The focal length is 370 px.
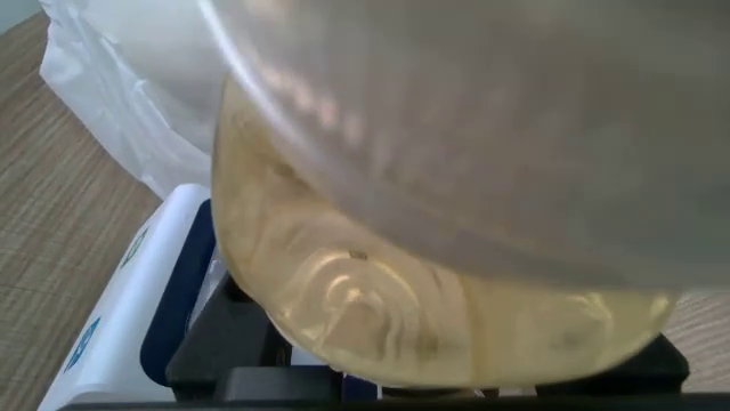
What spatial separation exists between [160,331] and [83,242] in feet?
0.30

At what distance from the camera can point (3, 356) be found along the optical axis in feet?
0.44

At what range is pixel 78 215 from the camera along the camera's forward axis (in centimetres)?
17.9

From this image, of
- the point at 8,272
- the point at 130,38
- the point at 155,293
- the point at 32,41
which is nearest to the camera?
the point at 155,293

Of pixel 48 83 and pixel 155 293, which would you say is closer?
pixel 155 293

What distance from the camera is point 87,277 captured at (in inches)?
6.44

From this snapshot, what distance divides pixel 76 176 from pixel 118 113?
0.04 meters

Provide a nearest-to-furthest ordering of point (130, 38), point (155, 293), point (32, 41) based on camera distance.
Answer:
point (155, 293) → point (130, 38) → point (32, 41)

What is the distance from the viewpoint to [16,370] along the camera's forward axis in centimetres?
13.3

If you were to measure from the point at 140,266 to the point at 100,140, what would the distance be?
128mm

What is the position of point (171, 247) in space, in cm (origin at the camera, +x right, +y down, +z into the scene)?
(-7.0, 1.6, 13.3)

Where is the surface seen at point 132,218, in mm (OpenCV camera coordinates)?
(-121, 8, 193)

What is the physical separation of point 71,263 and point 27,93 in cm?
11.3

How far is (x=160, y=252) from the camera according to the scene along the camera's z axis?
0.13 meters

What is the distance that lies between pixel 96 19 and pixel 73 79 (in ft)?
0.16

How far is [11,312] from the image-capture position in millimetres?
142

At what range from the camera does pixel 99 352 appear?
10.5cm

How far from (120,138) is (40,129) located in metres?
0.04

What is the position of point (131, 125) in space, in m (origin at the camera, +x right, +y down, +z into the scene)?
(-0.133, -0.045, 0.209)

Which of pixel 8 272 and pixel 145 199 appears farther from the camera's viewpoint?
pixel 145 199

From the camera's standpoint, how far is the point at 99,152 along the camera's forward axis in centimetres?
20.6

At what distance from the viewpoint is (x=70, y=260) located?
164 mm

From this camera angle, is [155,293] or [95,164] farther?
[95,164]
